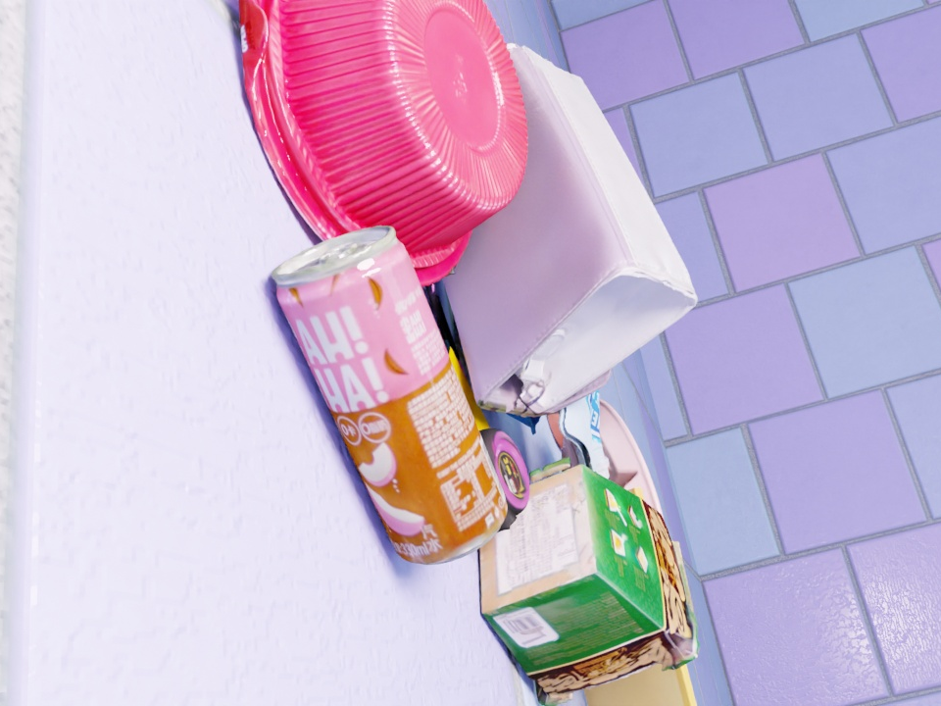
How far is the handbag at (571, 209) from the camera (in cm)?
58.9
